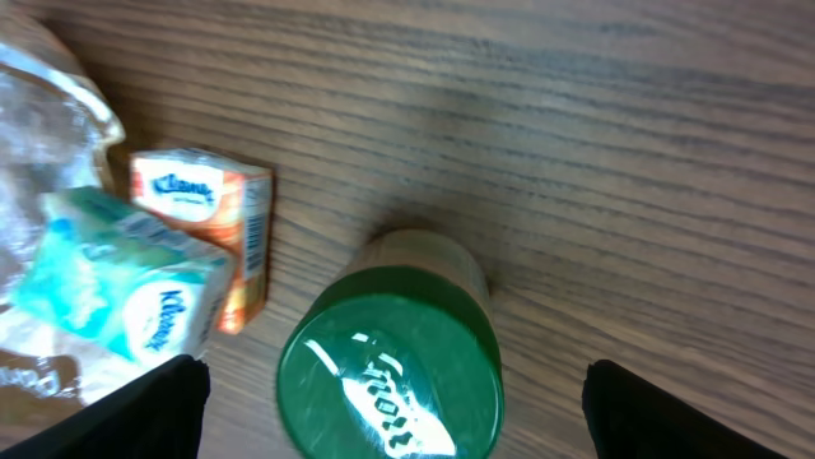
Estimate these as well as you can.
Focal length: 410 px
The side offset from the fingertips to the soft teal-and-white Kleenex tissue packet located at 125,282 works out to 10.1 cm to the left.
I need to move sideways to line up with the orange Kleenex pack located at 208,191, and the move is 8.3 cm to the left.
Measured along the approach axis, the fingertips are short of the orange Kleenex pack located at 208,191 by 9.1 cm.
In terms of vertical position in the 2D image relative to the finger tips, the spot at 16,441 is further down.
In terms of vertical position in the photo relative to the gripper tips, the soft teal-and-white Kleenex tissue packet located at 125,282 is further up.
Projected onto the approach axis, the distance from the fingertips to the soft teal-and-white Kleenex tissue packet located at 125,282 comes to 5.4 cm.
